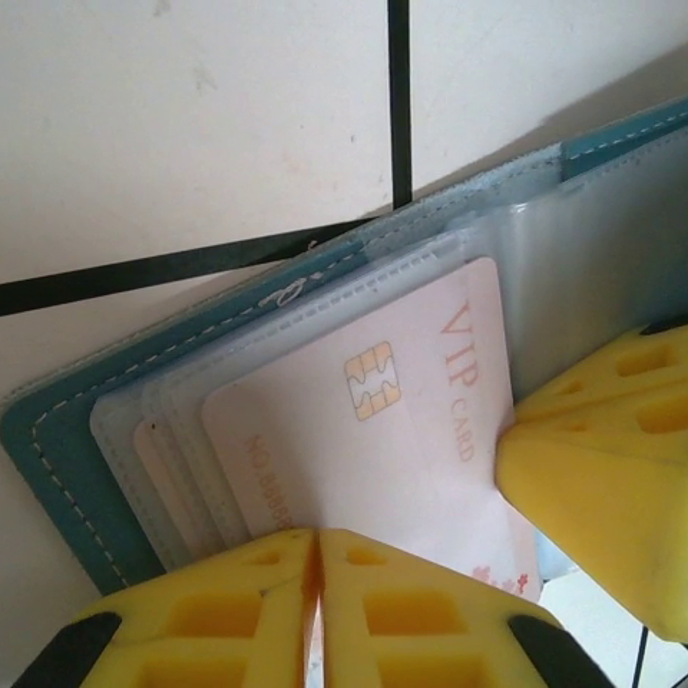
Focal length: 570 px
Question: In the wrist camera image, does the wallet need to be moved right or left to be at the pale whitish credit card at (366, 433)?
A. left B. right
Answer: A. left

Question: Choose down or up: on screen, which way is the wallet from the pale whitish credit card?
A. down B. up
Answer: B. up

Question: Would a 3 centimetres advance of the gripper push its fingertips past the spot where they're even with the wallet?
A. No B. Yes
Answer: A. No

